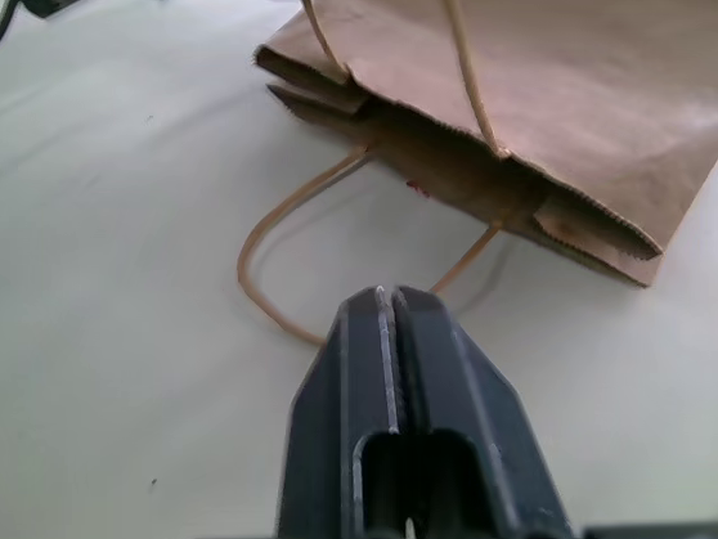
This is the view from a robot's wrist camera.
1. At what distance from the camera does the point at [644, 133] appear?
209 millimetres
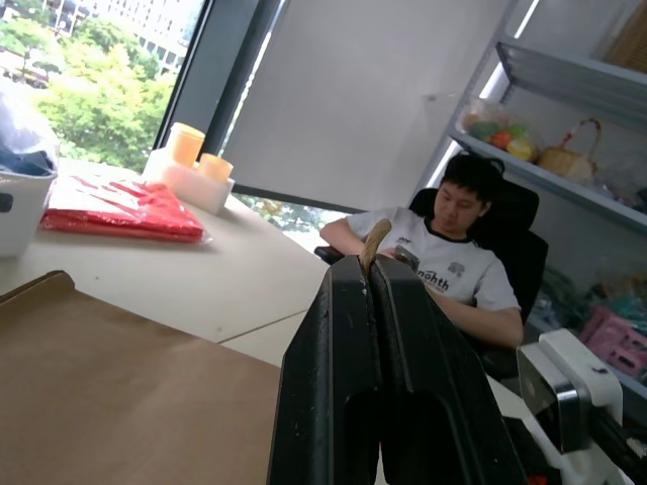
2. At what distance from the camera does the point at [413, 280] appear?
79 millimetres
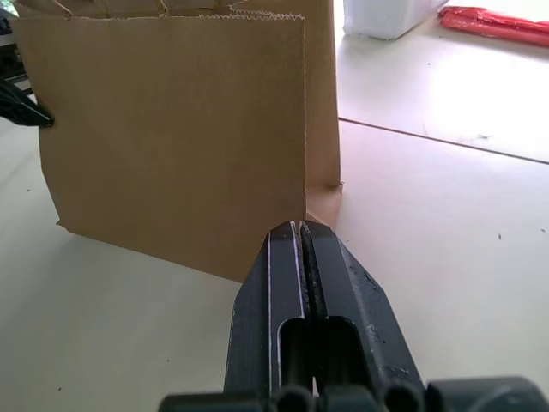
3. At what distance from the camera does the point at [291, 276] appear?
69 millimetres
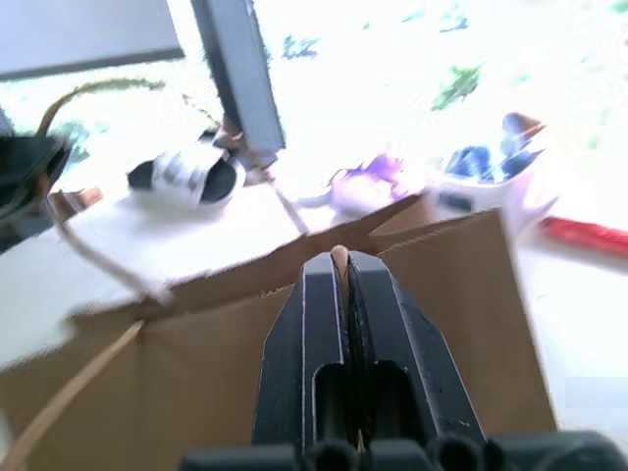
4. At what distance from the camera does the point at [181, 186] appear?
606 millimetres
